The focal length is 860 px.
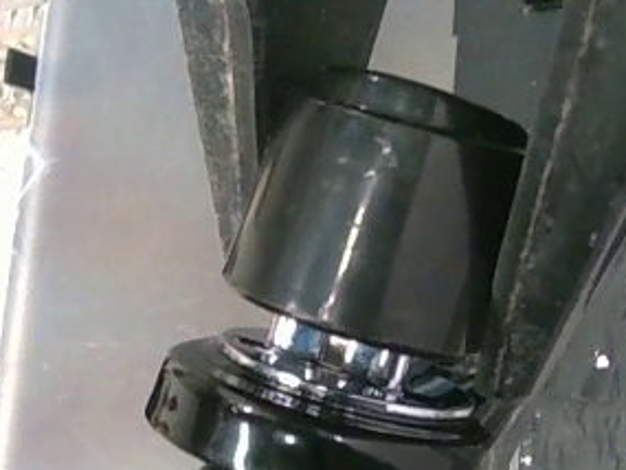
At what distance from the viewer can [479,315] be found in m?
0.085

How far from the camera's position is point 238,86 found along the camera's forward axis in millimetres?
85

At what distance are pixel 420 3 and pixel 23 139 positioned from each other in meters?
0.371

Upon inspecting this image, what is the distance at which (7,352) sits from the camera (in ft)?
2.283

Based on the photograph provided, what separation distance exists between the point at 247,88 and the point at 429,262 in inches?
0.97

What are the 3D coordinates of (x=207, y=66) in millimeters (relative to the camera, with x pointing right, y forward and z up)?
(-10, 86, 17)

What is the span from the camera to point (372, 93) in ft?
0.268

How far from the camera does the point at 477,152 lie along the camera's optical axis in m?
0.081

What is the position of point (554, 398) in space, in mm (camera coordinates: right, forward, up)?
(125, 441, -85)

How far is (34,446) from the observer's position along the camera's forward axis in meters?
0.661

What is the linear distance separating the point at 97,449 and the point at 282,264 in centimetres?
57.9

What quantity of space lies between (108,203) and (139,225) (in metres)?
0.039

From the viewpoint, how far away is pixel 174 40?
638mm

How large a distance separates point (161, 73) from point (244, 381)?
1.907 feet

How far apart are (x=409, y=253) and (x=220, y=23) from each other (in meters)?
0.028

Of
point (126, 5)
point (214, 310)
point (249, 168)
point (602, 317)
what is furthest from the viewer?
point (126, 5)

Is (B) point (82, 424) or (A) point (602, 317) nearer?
(A) point (602, 317)

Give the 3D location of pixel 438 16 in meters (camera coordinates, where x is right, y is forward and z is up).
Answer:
(0.074, 0.513, 0.129)

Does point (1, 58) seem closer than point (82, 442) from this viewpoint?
No

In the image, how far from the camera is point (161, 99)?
637 mm

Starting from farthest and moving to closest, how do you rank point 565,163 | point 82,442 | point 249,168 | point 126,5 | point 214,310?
1. point 126,5
2. point 82,442
3. point 214,310
4. point 249,168
5. point 565,163

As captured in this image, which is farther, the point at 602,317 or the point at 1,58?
the point at 1,58

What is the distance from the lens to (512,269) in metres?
0.081
